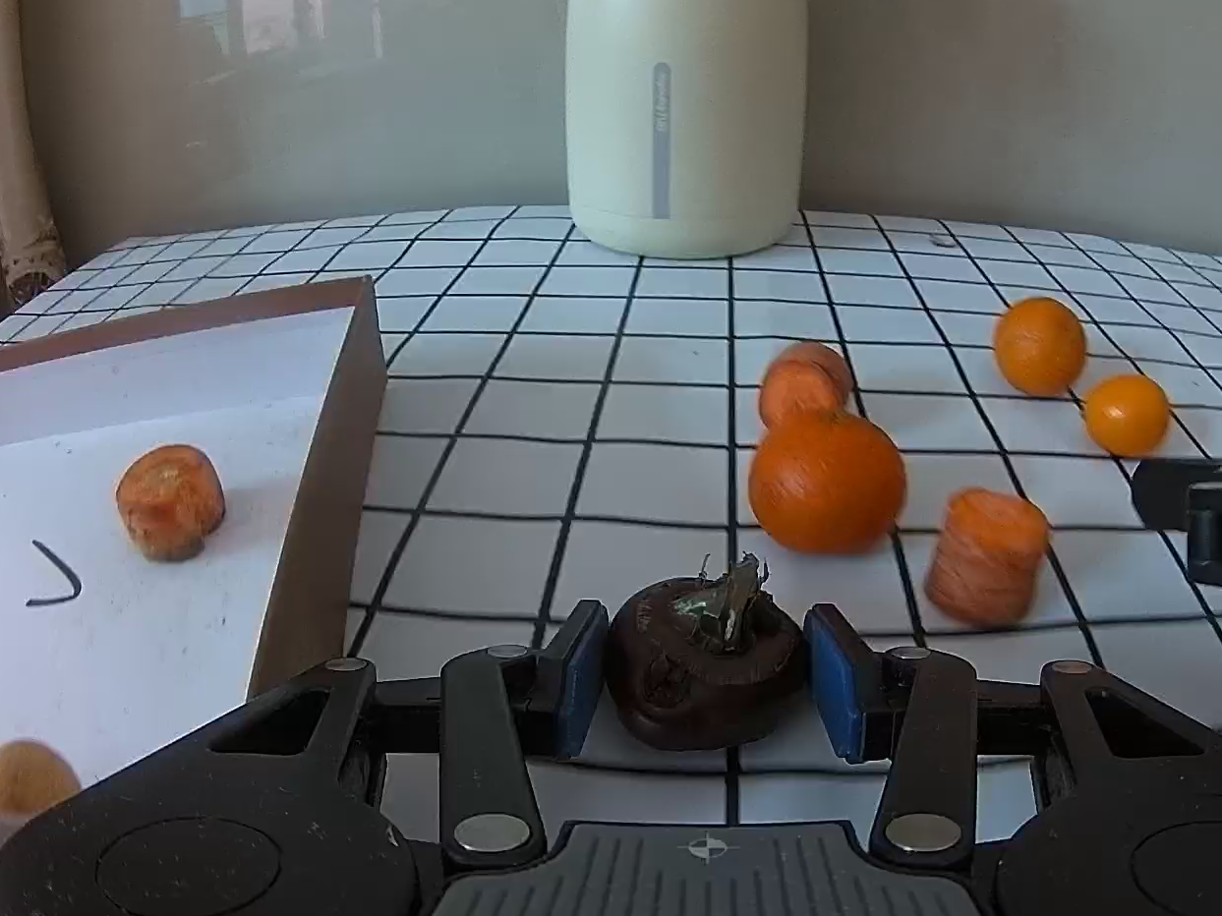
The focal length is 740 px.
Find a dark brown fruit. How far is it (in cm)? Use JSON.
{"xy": [700, 675], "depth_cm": 12.7}
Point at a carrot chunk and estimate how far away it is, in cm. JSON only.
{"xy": [171, 503], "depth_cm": 17.5}
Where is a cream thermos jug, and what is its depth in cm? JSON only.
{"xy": [685, 31], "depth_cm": 31.8}
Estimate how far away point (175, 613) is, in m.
0.165
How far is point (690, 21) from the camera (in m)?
0.315
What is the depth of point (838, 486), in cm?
18.7
